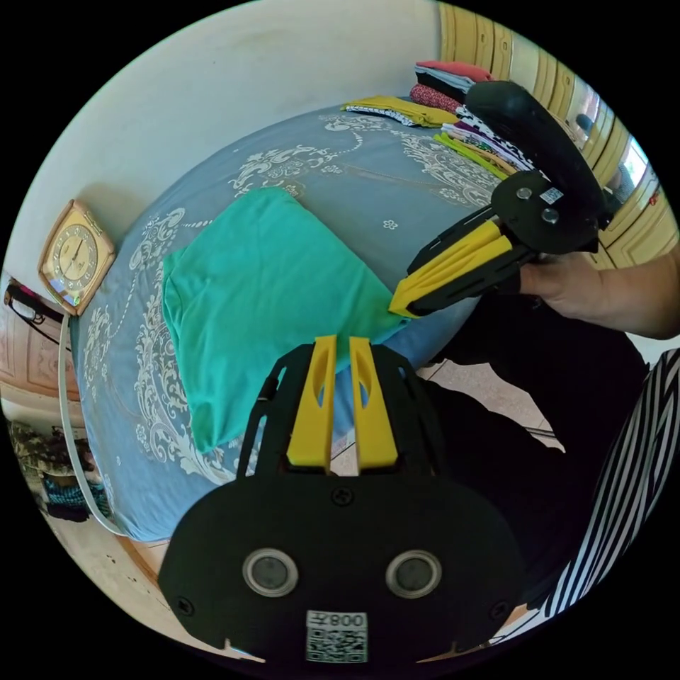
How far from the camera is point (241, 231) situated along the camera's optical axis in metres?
0.296

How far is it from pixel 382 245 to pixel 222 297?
0.263 metres

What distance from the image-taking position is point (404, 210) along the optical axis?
316 millimetres

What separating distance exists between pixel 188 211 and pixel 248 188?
0.698ft

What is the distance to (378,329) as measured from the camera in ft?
0.750

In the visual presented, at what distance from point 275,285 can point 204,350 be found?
134 millimetres

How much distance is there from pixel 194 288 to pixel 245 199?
0.672 ft

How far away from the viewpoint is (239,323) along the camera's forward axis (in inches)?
9.39

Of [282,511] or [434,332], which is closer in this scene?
[282,511]

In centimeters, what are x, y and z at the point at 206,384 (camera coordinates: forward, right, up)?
(22.2, -17.9, -5.2)

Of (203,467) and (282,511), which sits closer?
(282,511)

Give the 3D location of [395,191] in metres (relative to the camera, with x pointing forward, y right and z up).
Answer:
(0.333, 0.111, 0.319)

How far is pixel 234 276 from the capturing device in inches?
10.52

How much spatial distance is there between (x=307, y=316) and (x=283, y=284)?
61 millimetres

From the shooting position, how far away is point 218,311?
0.249m

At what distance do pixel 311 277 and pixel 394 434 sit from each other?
0.730ft

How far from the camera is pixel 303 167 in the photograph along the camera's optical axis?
38.8 centimetres

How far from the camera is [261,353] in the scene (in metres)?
0.226

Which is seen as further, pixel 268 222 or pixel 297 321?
pixel 268 222

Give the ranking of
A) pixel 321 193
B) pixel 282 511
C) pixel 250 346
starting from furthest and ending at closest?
pixel 321 193 > pixel 250 346 > pixel 282 511

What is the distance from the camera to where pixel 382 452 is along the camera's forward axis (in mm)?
63

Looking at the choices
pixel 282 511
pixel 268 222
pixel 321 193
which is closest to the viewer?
pixel 282 511

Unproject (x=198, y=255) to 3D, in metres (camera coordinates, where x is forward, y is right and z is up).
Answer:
(0.287, -0.265, 0.165)
